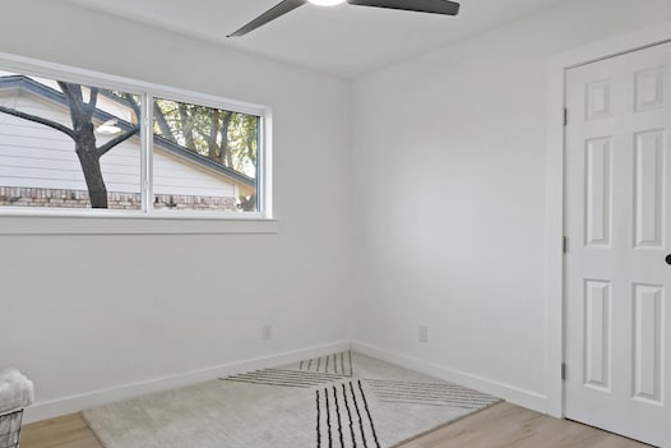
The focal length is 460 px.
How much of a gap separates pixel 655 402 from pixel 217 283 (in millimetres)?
2855

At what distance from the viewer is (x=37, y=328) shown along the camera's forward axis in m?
2.77

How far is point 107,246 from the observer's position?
3.01 metres

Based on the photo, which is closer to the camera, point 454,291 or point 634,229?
point 634,229

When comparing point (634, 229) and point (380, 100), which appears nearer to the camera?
point (634, 229)

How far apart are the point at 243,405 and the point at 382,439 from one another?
97 centimetres

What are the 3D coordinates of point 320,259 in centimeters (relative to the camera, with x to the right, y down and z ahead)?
(-13, 32, 409)

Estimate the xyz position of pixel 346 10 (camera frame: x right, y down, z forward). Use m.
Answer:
(0.07, -1.34, 2.90)

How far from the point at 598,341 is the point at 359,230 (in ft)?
7.22

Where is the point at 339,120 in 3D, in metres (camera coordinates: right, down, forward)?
(0.05, -0.95, 4.23)

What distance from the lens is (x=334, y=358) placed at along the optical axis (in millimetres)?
3991

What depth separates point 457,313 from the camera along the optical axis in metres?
3.32

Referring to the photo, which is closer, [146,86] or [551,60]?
[551,60]

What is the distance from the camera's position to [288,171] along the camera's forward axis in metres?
3.89

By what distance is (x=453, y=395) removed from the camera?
10.1ft

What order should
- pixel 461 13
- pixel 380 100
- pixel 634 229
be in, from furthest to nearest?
pixel 380 100, pixel 461 13, pixel 634 229

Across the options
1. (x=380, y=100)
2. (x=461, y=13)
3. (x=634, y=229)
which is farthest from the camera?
(x=380, y=100)

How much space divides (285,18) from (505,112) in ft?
5.14

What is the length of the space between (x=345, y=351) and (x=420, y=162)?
1844 millimetres

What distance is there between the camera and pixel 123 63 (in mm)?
3086

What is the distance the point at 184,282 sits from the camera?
3.33 meters

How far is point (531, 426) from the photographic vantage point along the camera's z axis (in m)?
2.57

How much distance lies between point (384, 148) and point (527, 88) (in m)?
1.35
